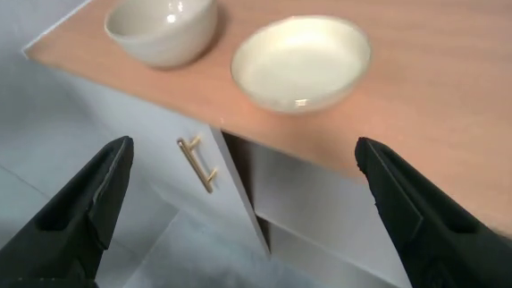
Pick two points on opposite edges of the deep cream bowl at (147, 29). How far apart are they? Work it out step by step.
Physical span: about 12.4 cm
Endpoints: (105, 29), (214, 29)
Apparent span = 214 - 105 = 109 px
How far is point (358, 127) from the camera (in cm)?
23.9
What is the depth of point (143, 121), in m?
0.49
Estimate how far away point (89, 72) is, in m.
0.38
